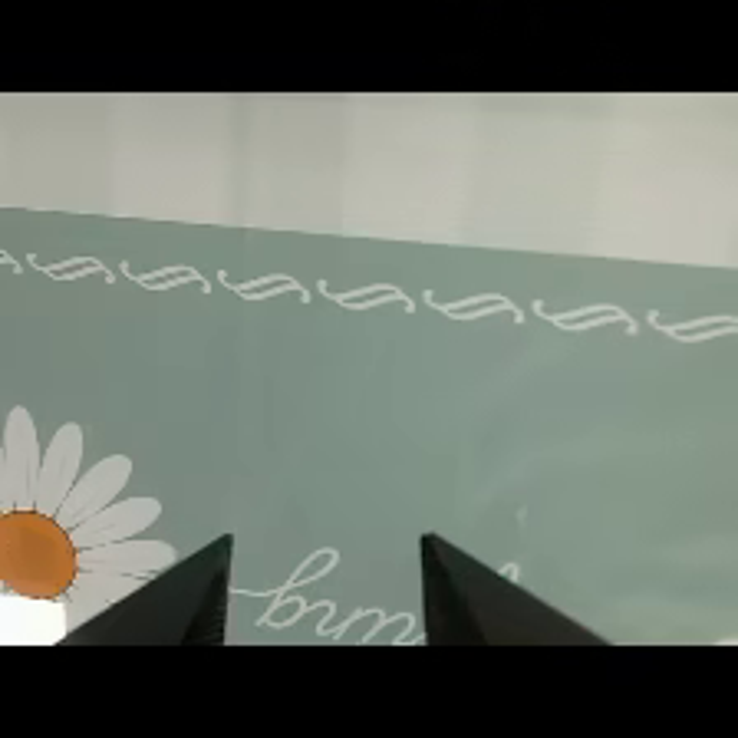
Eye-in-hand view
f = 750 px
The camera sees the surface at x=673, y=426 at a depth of 0.250 m.
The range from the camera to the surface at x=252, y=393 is 0.274 m.
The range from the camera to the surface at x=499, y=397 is 0.257 m.
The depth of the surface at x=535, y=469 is 0.261 m.
